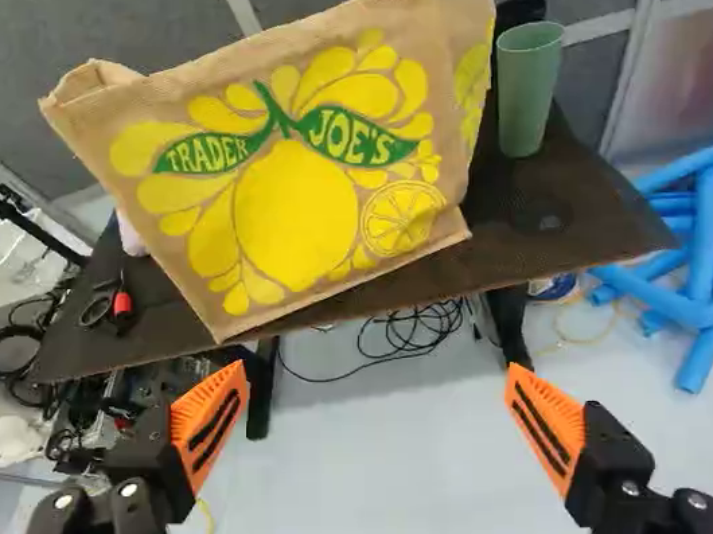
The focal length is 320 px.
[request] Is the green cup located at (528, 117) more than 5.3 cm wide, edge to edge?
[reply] Yes.
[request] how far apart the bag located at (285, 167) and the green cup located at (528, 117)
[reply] 40.6 cm.
